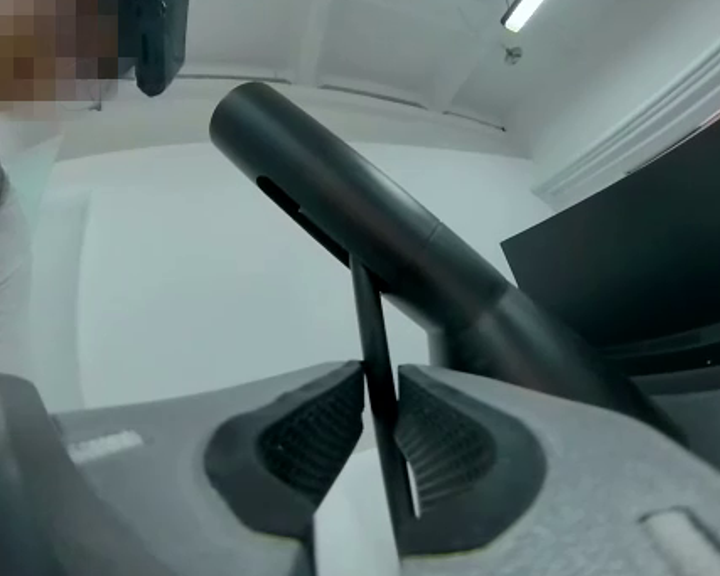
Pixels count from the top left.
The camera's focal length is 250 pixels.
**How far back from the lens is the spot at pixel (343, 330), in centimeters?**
146.2

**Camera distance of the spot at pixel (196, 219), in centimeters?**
134.9

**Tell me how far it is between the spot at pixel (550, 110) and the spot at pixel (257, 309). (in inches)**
148.6

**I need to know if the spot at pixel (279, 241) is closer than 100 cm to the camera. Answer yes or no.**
no

